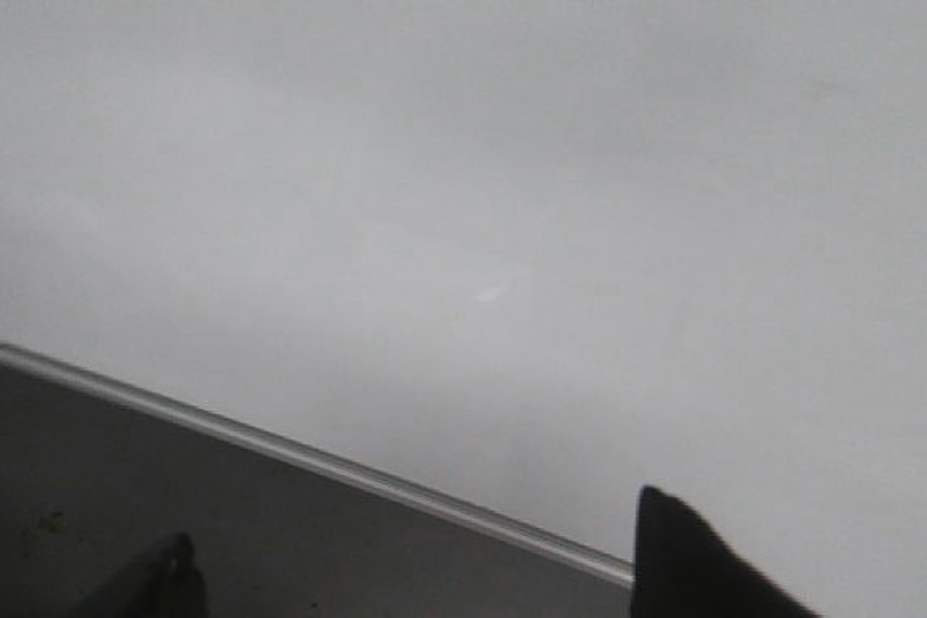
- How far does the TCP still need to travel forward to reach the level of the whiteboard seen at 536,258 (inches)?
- 8.7 in more.
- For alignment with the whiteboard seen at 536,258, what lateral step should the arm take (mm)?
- 48 mm right, approximately.
